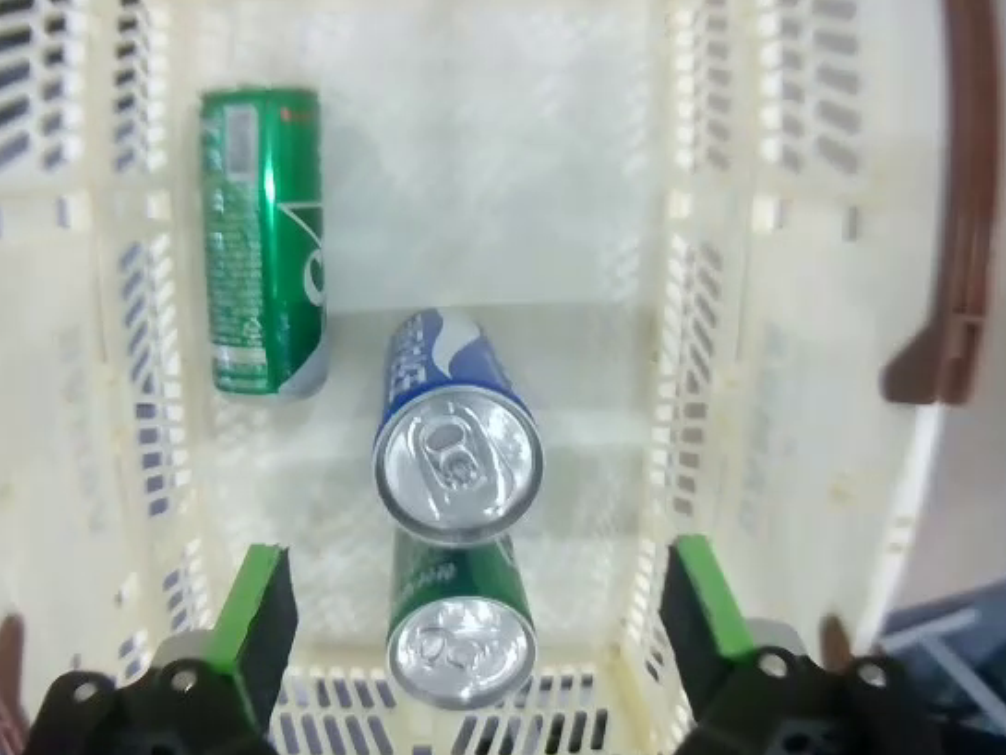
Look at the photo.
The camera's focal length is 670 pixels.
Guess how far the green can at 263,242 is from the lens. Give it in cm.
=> 25.3 cm.
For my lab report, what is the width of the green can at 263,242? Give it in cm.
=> 4.8 cm.
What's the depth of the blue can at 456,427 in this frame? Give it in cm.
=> 19.1 cm.
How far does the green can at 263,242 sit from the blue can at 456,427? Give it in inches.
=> 4.6 in.
